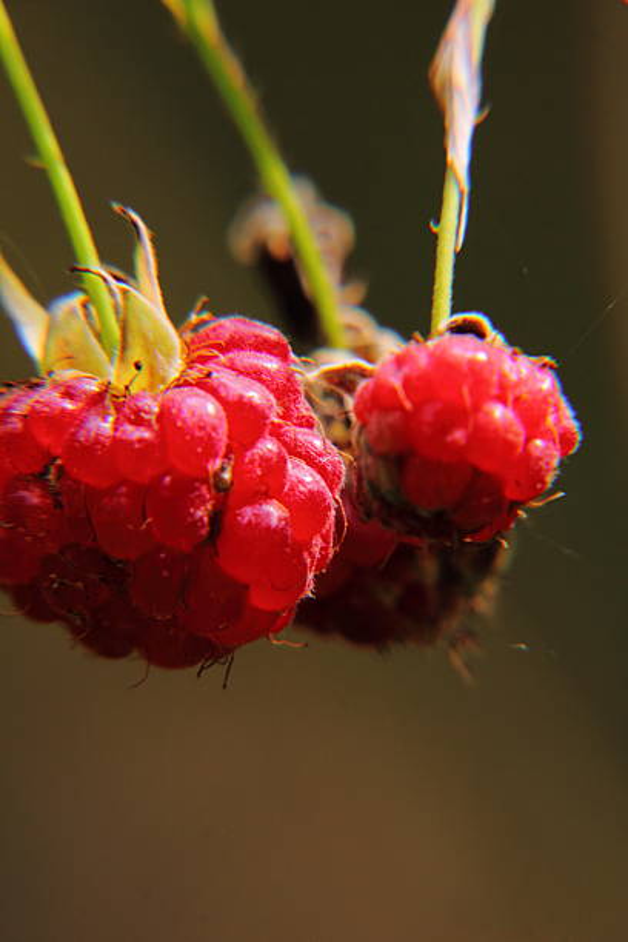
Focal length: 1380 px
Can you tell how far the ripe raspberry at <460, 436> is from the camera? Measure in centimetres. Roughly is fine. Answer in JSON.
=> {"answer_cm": 7}
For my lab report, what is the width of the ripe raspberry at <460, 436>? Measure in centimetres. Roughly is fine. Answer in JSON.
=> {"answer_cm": 1}
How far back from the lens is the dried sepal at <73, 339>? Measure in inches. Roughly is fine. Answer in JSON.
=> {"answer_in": 3}
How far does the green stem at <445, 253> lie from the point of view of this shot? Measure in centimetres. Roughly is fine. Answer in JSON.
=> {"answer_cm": 8}
